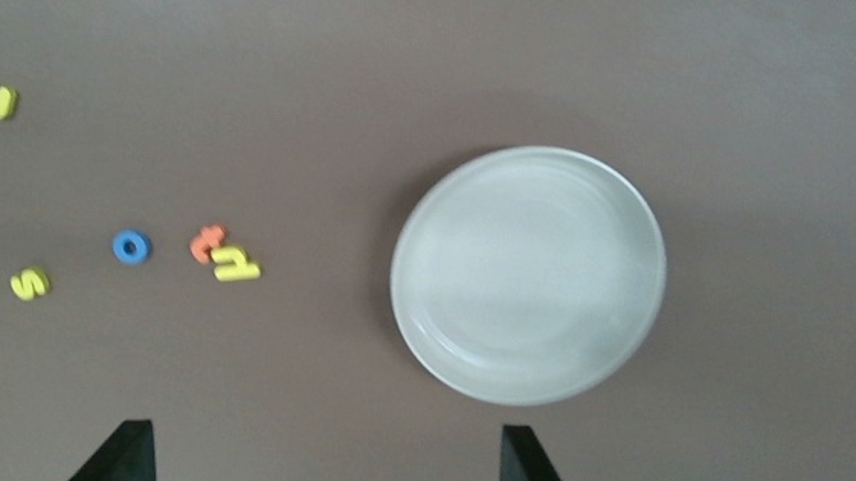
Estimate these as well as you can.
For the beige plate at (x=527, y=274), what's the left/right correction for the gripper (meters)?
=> 0.131 meters right.
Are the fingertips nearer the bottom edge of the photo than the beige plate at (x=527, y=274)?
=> Yes.
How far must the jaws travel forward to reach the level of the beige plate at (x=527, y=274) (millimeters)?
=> Approx. 282 millimeters.
